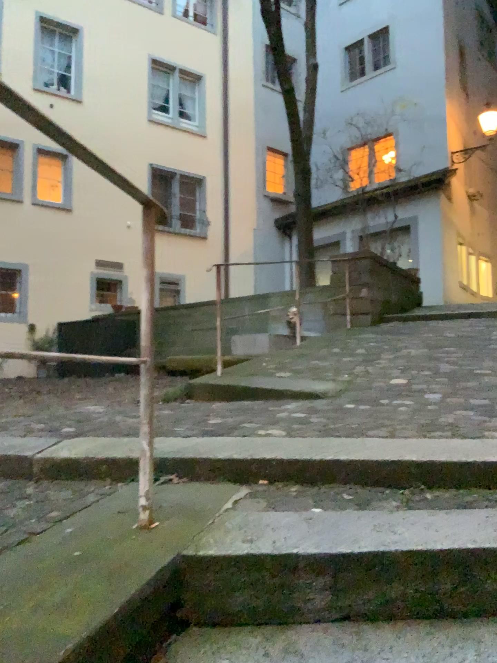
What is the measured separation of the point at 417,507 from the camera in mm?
1619

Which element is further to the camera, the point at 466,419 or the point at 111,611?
the point at 466,419

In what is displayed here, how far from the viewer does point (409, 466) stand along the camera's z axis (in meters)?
1.94

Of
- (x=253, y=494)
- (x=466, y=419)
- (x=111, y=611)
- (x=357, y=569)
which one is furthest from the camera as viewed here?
(x=466, y=419)

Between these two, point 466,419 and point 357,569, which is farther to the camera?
point 466,419

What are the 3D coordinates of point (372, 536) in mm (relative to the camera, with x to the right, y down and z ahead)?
(319, 539, 1409)

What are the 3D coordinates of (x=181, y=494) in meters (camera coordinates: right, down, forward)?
(-0.21, 0.54, 1.75)

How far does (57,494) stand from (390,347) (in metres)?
3.21

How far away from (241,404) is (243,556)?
1.77 m

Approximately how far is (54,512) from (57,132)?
3.44ft

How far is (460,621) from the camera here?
1303 mm

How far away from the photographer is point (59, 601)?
1004 millimetres

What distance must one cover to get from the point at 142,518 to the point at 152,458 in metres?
0.53

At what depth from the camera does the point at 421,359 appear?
12.6 feet

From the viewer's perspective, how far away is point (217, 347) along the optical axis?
3855 millimetres

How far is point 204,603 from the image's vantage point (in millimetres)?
1304

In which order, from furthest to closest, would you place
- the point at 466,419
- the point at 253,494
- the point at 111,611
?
the point at 466,419 > the point at 253,494 > the point at 111,611

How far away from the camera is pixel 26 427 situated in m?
2.51

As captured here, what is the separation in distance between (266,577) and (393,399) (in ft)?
5.70

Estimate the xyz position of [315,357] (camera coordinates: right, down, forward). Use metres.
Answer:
(0.53, 0.26, 4.29)

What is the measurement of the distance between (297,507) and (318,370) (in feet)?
7.26

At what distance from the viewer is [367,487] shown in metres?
1.84
